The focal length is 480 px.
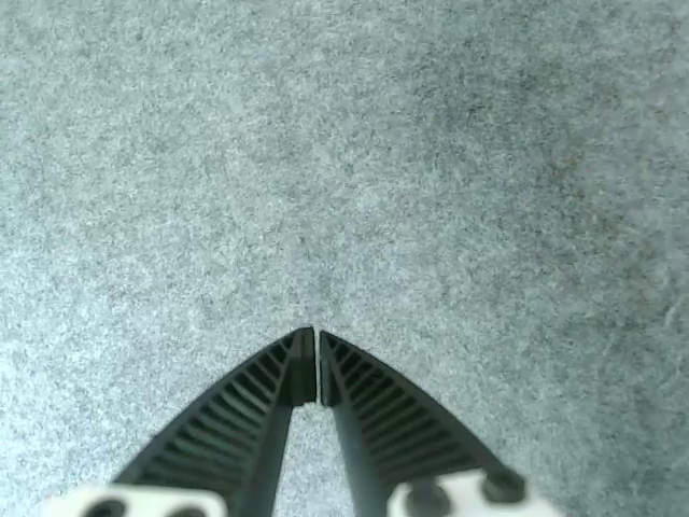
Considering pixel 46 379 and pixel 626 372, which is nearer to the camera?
pixel 626 372

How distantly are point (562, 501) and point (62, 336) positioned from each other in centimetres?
30.2

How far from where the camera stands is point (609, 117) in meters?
0.244

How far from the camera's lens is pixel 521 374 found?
25.7 centimetres

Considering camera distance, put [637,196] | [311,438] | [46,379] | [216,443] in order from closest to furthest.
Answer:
[216,443]
[637,196]
[311,438]
[46,379]

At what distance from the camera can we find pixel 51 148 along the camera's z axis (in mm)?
295

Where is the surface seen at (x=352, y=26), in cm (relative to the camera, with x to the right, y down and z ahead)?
(0.5, -12.5, 26.3)

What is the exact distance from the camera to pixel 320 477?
0.910 ft

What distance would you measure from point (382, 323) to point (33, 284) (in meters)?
0.217

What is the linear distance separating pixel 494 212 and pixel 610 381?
0.105m

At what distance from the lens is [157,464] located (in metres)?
0.081

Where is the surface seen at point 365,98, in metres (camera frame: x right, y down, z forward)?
(0.012, -0.087, 0.263)

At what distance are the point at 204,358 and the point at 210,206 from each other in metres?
0.089

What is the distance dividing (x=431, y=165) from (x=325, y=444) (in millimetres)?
166

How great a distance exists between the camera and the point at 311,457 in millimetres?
278

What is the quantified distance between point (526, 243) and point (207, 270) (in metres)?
0.177

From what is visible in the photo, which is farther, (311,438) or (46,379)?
(46,379)

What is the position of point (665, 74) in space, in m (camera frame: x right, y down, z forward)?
(0.159, -0.091, 0.239)

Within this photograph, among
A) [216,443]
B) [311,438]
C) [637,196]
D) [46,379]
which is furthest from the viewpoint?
[46,379]

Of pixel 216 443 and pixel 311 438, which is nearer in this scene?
pixel 216 443

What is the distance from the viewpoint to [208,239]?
0.281 m

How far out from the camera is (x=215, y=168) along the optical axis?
278 millimetres

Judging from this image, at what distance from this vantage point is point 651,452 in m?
0.248
